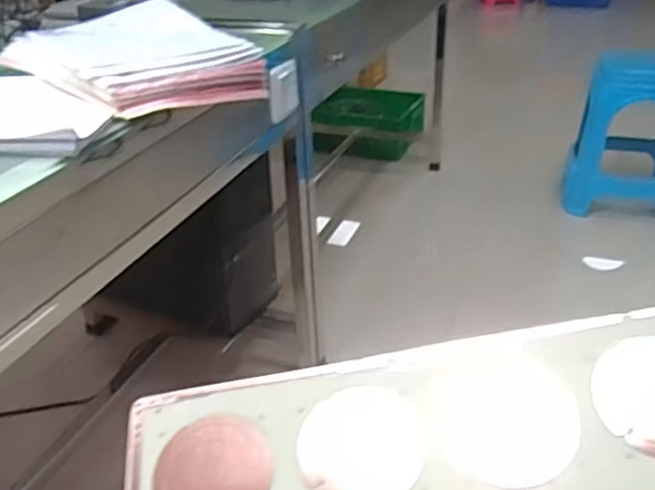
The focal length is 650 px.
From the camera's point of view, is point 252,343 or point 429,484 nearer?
point 429,484

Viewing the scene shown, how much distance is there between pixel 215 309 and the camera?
1.24 meters

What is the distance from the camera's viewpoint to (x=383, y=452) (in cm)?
34.3

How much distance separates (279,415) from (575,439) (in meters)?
0.16

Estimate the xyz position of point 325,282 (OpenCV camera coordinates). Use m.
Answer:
(-0.006, 0.135, 2.302)

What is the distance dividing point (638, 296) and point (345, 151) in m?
1.14

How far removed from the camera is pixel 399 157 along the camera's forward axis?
7.711ft

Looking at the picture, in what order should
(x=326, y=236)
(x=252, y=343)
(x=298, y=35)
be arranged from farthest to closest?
(x=326, y=236), (x=252, y=343), (x=298, y=35)

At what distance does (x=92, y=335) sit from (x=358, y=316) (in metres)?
1.05

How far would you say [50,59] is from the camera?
2.672 feet

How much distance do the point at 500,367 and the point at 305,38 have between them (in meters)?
0.83

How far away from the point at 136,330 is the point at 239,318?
38.6 cm

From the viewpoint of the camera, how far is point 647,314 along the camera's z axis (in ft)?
1.18

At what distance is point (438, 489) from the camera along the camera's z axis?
0.33 m

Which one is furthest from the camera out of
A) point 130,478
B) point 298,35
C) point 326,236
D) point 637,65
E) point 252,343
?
point 326,236

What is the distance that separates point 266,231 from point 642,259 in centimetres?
152.2

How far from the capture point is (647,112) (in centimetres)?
202.0

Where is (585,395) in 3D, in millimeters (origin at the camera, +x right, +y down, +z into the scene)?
(135, 79, 341)

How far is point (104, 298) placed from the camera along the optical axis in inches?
60.58

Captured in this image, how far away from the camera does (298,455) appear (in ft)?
1.14

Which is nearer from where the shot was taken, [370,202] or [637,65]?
[637,65]

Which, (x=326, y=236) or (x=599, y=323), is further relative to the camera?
(x=326, y=236)

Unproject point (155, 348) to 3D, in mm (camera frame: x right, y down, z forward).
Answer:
(-350, 212, 1326)
